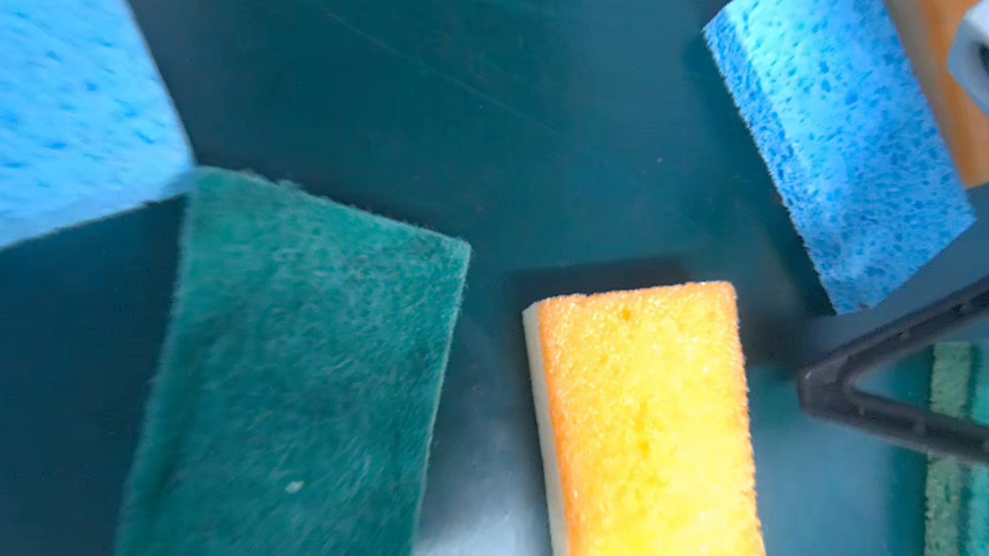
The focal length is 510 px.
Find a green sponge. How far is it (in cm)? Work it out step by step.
Location: (273, 488)
Endpoints: (147, 417), (423, 477)
Apparent span = √((423 - 147)² + (477 - 417)²) = 282 px
True span ≈ 6.6 cm
Distance from the camera = focal length × true span / apparent span = 510 × 6.6 / 282 = 11.9 cm
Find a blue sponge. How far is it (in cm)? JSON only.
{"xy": [811, 60], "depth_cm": 19.3}
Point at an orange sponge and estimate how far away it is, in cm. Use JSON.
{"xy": [636, 359], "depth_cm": 15.5}
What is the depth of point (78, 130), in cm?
12.2
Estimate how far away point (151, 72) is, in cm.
12.7
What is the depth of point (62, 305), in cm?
13.0
